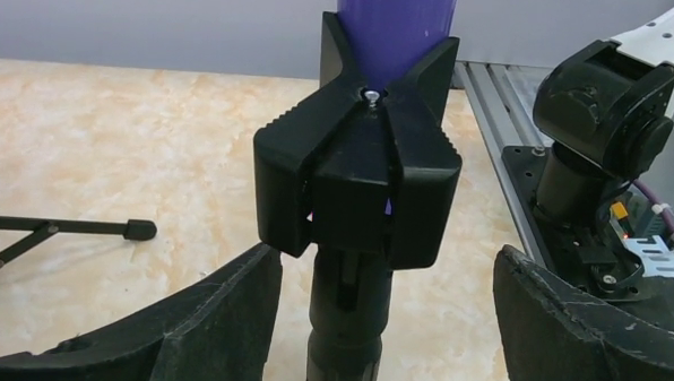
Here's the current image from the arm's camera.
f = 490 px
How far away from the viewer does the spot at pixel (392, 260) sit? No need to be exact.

Looks like 10 cm.

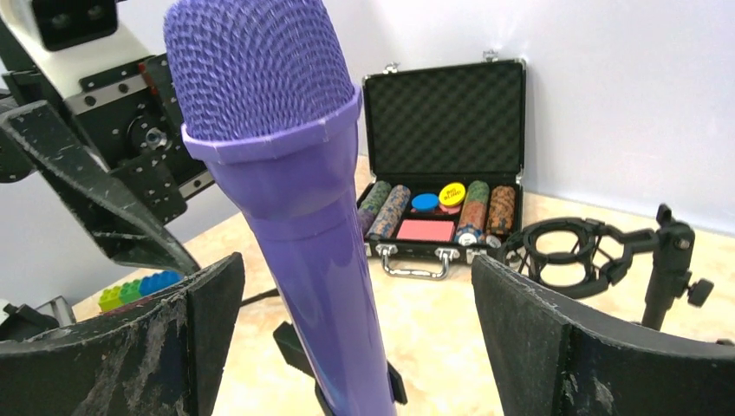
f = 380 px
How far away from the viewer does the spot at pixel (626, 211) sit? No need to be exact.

Looks like 63 cm.

